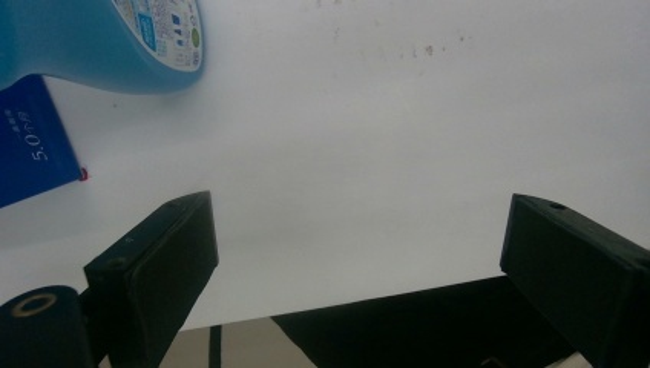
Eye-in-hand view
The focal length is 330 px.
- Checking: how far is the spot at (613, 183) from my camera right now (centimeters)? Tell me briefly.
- Close to 25.8 cm.
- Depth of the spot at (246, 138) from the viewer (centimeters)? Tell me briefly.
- Close to 23.8 cm.
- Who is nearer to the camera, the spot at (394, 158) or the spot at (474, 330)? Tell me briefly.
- I'd say the spot at (394, 158).
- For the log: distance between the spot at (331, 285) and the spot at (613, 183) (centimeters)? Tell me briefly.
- About 23.6 cm apart.
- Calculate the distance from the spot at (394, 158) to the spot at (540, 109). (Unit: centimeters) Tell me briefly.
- Somewhere around 11.3 cm.
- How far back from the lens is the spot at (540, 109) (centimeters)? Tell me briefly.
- About 24.4 cm from the camera.
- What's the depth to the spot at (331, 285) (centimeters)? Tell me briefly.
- Looks like 27.2 cm.
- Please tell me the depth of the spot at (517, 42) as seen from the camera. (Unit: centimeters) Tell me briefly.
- The spot at (517, 42) sits about 23.1 cm away.
